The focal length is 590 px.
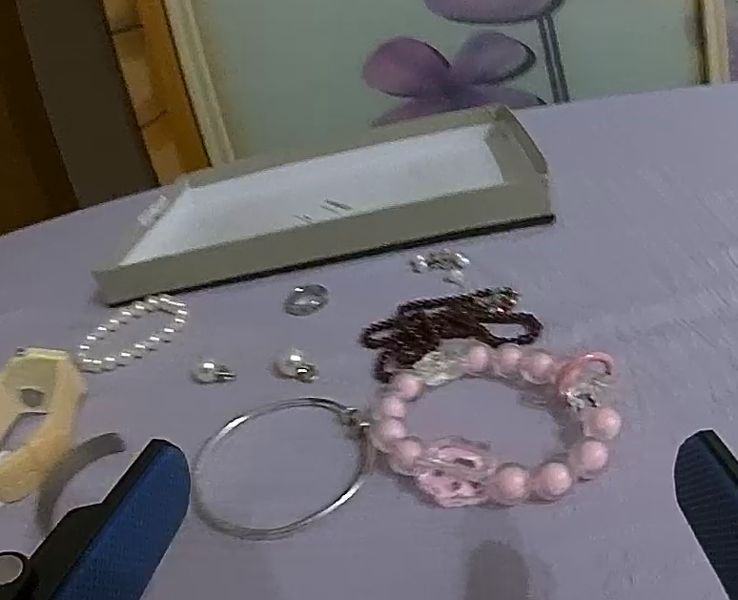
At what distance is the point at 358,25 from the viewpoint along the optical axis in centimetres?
81.8

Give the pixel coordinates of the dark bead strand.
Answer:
(450, 326)

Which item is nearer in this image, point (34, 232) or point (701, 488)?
point (701, 488)

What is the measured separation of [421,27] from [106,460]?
773mm

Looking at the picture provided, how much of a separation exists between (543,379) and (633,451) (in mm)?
47

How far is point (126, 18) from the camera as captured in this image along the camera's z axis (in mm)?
2621

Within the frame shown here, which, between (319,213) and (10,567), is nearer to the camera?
(10,567)

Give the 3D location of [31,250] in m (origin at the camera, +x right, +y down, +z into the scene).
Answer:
(-0.368, -0.049, 0.563)

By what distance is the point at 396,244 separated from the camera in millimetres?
335

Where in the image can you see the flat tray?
(340, 217)

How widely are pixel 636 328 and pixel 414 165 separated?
0.276m

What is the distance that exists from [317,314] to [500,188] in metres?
0.119

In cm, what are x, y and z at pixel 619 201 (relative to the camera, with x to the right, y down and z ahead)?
(14.8, -5.8, 32.4)

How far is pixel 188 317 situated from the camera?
33.0cm

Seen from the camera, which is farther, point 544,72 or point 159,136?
point 159,136

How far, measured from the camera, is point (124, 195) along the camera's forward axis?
243.2cm

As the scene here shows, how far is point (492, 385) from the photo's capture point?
0.220 meters

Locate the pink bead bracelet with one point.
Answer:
(498,426)

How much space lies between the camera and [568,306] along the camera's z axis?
0.819 feet

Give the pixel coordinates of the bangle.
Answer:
[283,469]

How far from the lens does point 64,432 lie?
242 millimetres
